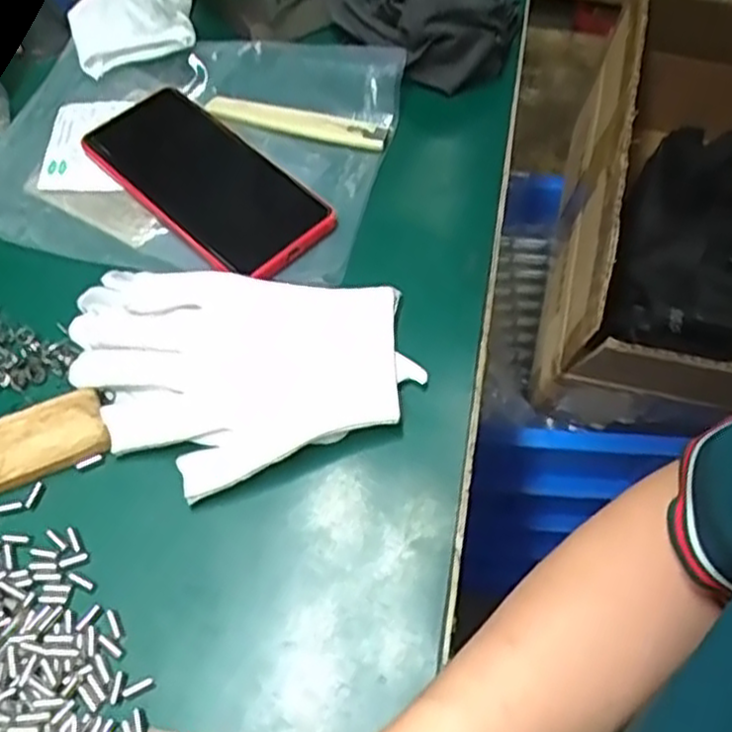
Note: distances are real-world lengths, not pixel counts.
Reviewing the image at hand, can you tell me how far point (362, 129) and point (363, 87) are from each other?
30mm

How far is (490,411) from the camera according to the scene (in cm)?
62.0

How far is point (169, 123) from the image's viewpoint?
0.48 m

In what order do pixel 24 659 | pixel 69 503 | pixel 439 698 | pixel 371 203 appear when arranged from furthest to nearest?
pixel 371 203, pixel 69 503, pixel 24 659, pixel 439 698

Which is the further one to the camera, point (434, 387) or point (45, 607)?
point (434, 387)

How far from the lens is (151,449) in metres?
0.37

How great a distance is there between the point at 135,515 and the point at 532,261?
51.5cm

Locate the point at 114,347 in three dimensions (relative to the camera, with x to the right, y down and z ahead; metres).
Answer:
(-0.135, -0.010, 0.400)

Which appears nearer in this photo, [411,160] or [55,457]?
[55,457]

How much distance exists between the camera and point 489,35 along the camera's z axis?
0.49 metres

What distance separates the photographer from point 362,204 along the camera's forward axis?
461 mm

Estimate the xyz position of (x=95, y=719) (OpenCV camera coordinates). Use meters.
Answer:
(-0.113, 0.148, 0.312)

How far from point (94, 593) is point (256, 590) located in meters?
0.07

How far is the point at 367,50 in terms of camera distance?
0.51 meters

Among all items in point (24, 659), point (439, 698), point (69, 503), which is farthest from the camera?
point (69, 503)

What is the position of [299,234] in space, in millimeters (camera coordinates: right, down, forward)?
(-39, -77, 438)

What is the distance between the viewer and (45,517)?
0.36m

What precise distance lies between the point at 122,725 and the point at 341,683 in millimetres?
93

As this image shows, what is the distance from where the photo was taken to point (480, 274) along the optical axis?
17.10 inches

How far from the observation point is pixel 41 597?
33.9cm

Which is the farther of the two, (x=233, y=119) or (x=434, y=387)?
(x=233, y=119)

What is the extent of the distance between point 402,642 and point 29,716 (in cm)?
15.8

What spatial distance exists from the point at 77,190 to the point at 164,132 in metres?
0.07
